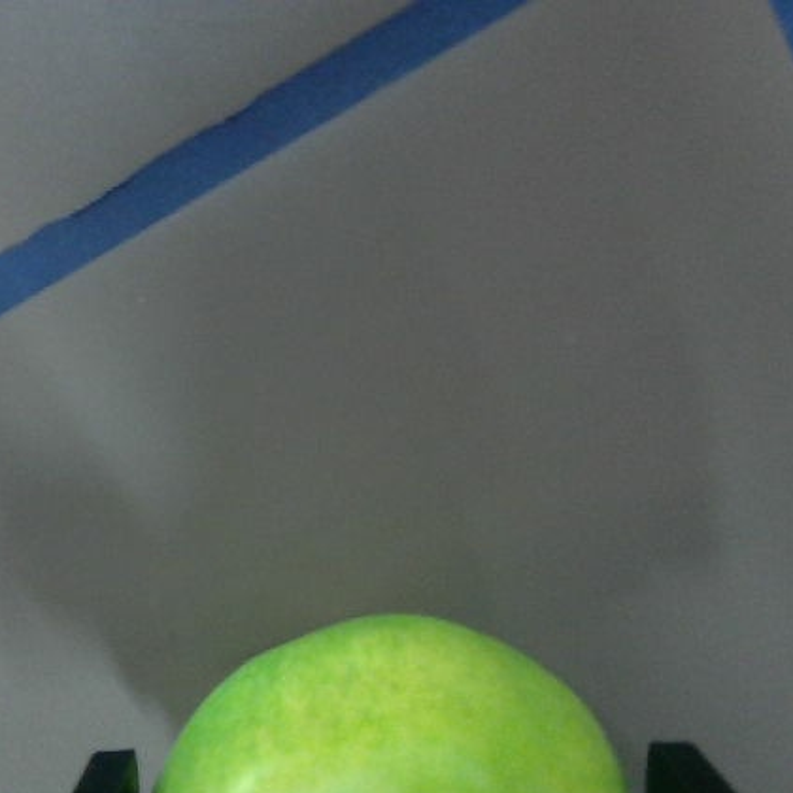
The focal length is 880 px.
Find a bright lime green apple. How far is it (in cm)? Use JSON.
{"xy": [393, 759], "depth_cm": 13.2}
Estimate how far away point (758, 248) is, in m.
0.16
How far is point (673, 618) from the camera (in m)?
0.17
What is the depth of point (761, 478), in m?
0.17
